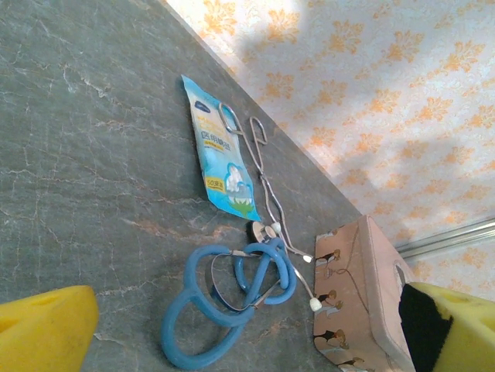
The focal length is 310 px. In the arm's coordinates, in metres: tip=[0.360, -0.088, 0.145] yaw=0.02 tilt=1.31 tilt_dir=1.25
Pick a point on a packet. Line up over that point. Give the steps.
Packet: at (226, 176)
Going straight down, the gripper lands at: (55, 356)
Error right in the picture: about 0.095 m
Error up in the picture: about 0.176 m
Picture right, in the arm's axes = (cos(yaw), sin(yaw)) = (cos(0.02), sin(0.02)) = (1.000, 0.020)
Picture up, in the arm's axes = (-sin(yaw), cos(yaw)) = (-0.020, 1.000)
Move = error right * picture right + error up * picture up = 0.095 * (1.000, 0.020) + 0.176 * (-0.020, 1.000) = (0.091, 0.178) m
New position = tip + move = (0.360, -0.088) + (0.091, 0.178) = (0.451, 0.090) m
Distance to move = sqrt(0.091^2 + 0.178^2) = 0.200 m
Lined up before moving (within 0.02 m)? 0.200 >= 0.02, so no
